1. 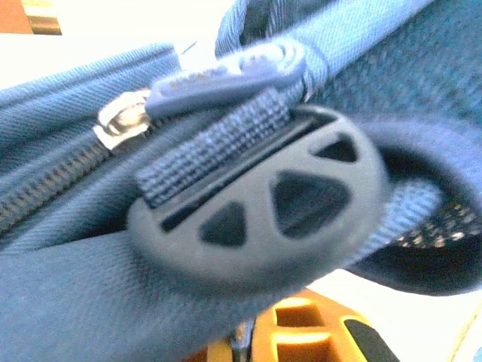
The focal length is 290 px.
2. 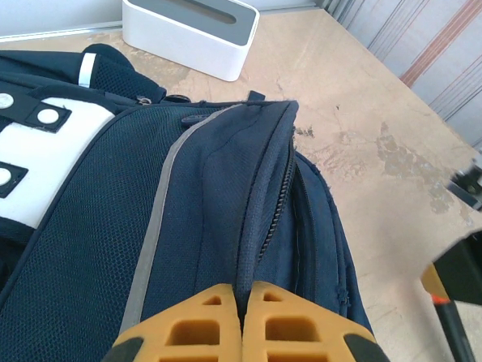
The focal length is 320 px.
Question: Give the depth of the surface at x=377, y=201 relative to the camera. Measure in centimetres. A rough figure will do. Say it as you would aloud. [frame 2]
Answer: forty-three centimetres

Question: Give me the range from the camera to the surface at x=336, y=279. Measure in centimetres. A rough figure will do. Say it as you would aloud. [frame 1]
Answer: twenty-five centimetres

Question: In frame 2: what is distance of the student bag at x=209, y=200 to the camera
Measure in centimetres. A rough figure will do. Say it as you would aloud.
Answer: fifteen centimetres

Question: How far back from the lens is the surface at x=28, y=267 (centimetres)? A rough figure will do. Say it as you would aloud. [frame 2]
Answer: seventeen centimetres

